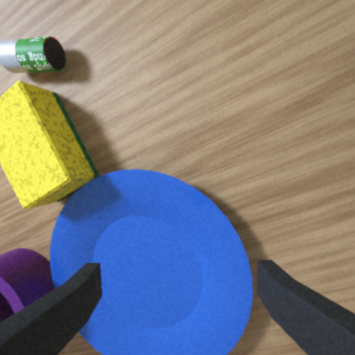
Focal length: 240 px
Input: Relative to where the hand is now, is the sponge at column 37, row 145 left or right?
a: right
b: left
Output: b
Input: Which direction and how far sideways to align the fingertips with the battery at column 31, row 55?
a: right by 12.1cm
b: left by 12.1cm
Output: b
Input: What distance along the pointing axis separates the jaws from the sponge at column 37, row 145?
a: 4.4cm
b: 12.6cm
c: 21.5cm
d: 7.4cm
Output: d
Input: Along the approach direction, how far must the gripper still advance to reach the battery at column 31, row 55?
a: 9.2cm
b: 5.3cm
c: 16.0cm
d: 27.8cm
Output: a
